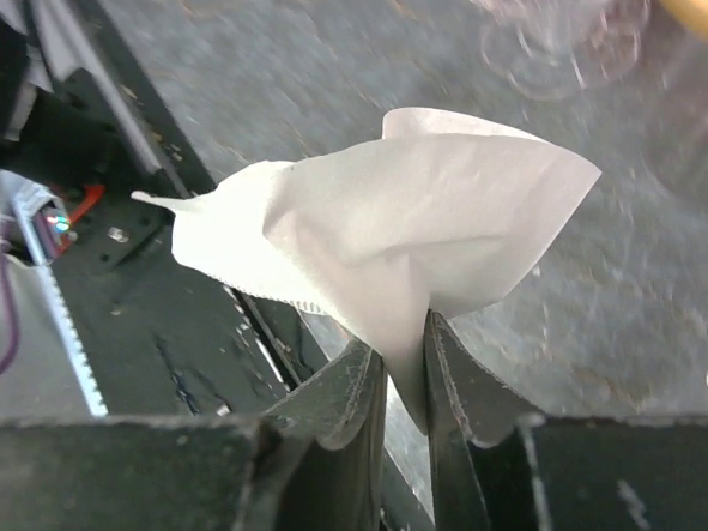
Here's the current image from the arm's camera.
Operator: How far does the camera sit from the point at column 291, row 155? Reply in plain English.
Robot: It's roughly 36.1 cm from the lens.
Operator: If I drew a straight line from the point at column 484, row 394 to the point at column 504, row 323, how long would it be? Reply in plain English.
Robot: My estimate is 19.5 cm.
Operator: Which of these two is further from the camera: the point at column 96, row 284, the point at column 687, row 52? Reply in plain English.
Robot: The point at column 96, row 284, by depth.
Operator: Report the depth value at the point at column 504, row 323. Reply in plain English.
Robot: The camera is 27.0 cm from the point at column 504, row 323.
